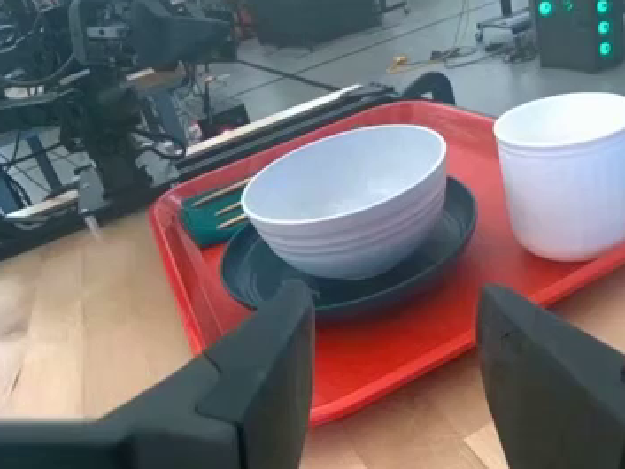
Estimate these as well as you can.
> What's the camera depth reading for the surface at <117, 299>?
about 0.53m
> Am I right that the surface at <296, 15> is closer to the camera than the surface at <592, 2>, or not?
no
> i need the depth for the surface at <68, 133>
about 0.68m
